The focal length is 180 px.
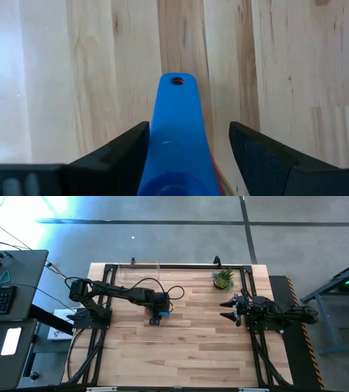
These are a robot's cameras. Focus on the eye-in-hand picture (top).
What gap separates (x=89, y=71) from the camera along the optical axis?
0.557 feet

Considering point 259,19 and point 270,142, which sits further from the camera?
point 259,19

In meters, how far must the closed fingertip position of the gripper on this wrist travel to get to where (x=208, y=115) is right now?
0.06

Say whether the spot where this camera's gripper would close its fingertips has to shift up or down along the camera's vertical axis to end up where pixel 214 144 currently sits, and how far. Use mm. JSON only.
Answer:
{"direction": "down", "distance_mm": 23}

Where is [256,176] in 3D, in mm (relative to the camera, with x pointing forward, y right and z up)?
(78, 36, -35)

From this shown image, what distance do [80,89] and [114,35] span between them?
0.06m

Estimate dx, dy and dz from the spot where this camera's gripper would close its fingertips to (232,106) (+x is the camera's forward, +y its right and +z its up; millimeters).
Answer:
(56, 43, 13)

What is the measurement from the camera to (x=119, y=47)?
0.17 metres

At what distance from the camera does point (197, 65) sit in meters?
0.17

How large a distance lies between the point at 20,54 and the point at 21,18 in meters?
0.04

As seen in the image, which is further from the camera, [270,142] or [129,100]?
[129,100]

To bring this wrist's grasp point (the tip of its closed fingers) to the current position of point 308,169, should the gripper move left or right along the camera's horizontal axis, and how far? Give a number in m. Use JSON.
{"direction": "right", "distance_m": 0.031}

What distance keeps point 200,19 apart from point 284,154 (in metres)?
0.14

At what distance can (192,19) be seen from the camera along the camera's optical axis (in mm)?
166

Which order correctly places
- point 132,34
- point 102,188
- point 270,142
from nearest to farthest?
1. point 102,188
2. point 270,142
3. point 132,34

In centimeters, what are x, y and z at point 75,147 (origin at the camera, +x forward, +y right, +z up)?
(17.1, -9.8, -4.7)

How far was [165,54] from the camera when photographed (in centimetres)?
16.7

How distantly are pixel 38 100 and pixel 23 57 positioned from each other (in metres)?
0.04

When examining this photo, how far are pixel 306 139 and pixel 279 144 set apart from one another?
11.8cm

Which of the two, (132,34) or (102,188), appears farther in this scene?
(132,34)

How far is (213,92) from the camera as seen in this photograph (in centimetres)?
16.6

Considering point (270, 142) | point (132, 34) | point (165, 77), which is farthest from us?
point (132, 34)

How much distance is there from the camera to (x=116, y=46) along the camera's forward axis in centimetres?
16.9

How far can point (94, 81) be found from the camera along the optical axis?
17.0 centimetres

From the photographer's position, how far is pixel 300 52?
0.536 ft

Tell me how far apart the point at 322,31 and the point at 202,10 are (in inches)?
4.48

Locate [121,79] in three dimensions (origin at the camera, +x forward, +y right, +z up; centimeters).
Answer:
(16.9, -5.1, 2.0)
